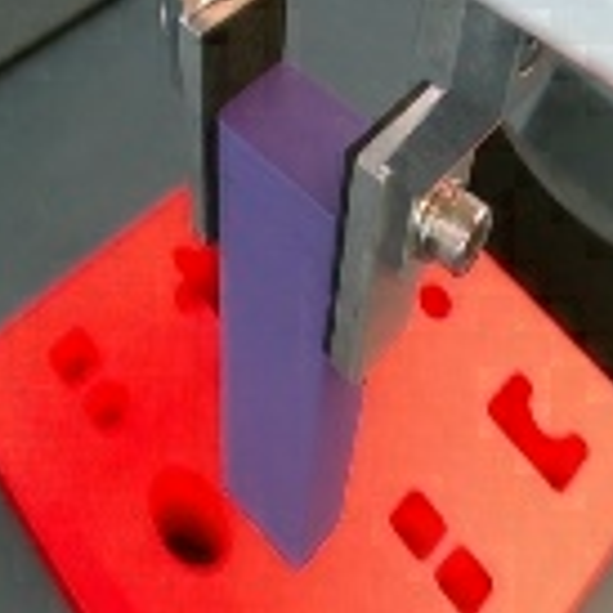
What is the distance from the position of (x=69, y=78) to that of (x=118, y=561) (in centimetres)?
27.7

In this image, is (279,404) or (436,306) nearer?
(279,404)

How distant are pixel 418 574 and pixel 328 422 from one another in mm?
128

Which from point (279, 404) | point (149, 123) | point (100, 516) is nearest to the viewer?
point (279, 404)

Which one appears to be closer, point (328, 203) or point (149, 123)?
point (328, 203)

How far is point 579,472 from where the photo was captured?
0.304 metres

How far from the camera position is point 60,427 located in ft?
0.923

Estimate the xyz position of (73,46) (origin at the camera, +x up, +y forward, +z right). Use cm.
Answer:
(12.8, 46.6, -15.4)

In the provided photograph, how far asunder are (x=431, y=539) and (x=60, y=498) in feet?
0.499

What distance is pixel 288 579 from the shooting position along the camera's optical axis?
0.264 metres

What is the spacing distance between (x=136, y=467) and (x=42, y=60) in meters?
0.266

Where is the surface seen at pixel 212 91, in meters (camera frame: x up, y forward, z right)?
(0.030, 0.135, -0.018)

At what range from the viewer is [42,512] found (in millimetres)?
263

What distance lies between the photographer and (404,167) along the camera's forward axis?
116 mm

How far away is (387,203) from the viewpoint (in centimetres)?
11.5

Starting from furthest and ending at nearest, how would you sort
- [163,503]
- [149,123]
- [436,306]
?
1. [149,123]
2. [436,306]
3. [163,503]

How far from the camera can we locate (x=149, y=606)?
252 millimetres

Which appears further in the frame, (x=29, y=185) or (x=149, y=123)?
(x=149, y=123)

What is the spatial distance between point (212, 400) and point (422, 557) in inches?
4.01

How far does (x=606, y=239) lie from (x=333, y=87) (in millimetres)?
193

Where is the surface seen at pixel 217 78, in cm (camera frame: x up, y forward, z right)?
(3.2, 13.5, -1.7)

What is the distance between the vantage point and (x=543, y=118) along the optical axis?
1.516 ft

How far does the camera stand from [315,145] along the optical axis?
0.135 m
